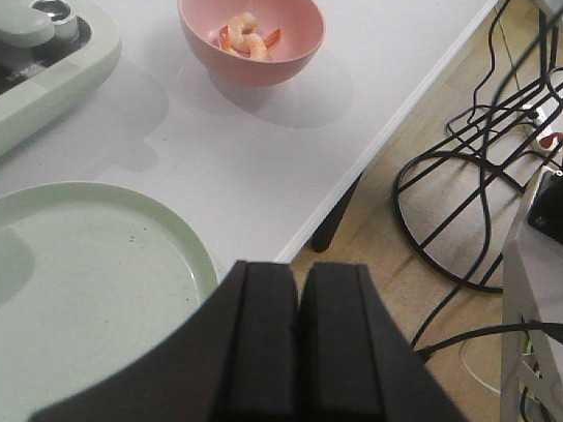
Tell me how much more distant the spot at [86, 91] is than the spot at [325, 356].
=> Seen from the camera, the spot at [86, 91] lies further off than the spot at [325, 356] by about 0.314 meters.
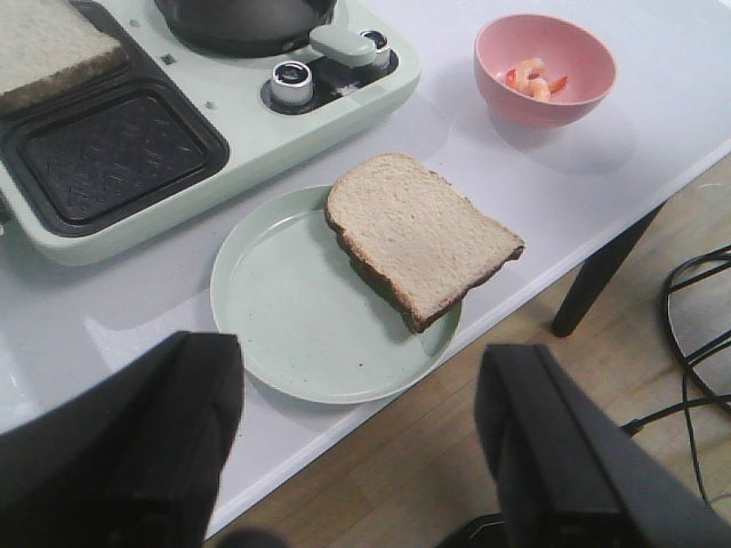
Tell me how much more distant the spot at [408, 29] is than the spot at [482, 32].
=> Seen from the camera, the spot at [408, 29] lies further off than the spot at [482, 32] by about 0.099 meters.
